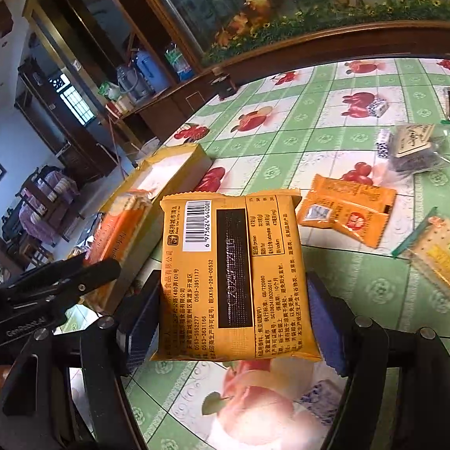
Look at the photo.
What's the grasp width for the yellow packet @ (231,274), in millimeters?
Looks like 65 mm.
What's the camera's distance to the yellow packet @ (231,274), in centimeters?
10.3 cm, roughly.
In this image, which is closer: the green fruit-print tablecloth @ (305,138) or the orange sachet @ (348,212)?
Looks like the orange sachet.
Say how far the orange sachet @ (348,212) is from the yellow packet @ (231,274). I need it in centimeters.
Just about 13.9 cm.
